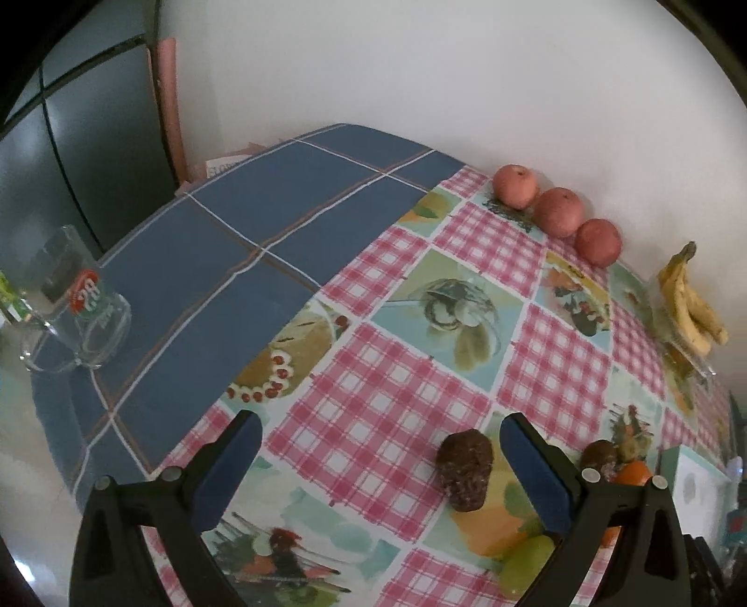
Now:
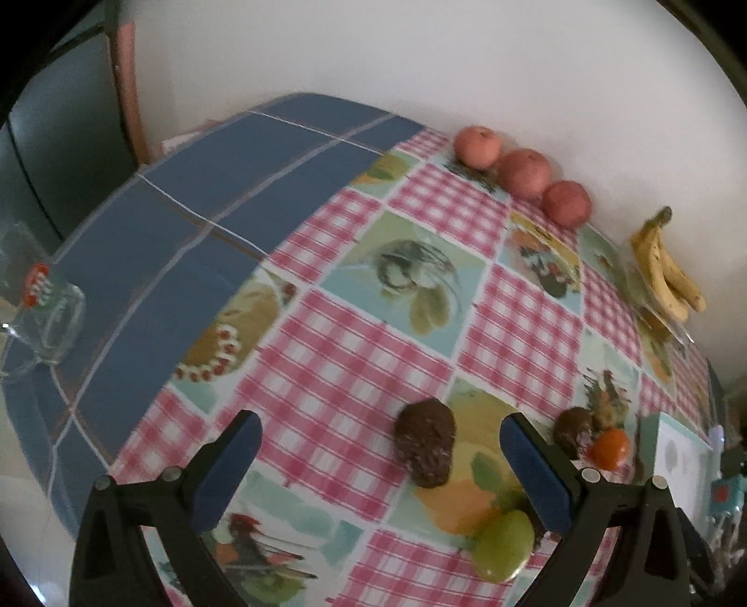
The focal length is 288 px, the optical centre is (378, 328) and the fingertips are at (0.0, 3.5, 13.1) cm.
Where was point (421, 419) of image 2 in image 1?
[464, 447]
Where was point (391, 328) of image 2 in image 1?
[436, 363]
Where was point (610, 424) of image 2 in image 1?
[633, 456]
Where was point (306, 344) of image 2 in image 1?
[357, 374]
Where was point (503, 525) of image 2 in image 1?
[529, 550]
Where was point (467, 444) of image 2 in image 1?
[501, 473]
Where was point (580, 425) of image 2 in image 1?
[604, 457]
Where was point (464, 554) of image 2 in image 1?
[491, 575]
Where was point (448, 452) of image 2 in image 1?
[485, 479]
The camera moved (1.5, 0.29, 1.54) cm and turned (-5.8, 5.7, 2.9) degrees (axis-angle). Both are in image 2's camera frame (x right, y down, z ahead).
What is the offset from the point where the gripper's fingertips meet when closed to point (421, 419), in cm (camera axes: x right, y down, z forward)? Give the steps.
In image 1: (464, 447)
Lens distortion: too large to triangulate
Depth by eye ~ 15.6 cm
Right of the camera ~ 2.5 cm
Down from the camera ~ 5.2 cm
Offset = (right, down, depth) - fingertips = (2.5, 5.2, 15.6) - (0.0, 3.5, 13.1) = (2.5, 1.7, 2.5) cm
If I closed now, would that point be between the fingertips? no
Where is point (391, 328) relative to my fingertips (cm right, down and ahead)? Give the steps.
In image 1: (436, 363)
Lens distortion: too large to triangulate
Depth by eye ~ 21.3 cm
Right of the camera = (x - centre x) * depth / focal length = (391 - 378) * 21.3 / 288 = 1.0 cm
Down from the camera = (y - centre y) * depth / focal length = (328 - 328) * 21.3 / 288 = 0.0 cm
Offset = (right, down, depth) - fingertips = (1.0, 0.0, 21.3) - (0.0, 3.5, 13.1) = (1.0, -3.5, 8.2) cm
If I closed now, would that point be between the fingertips? no
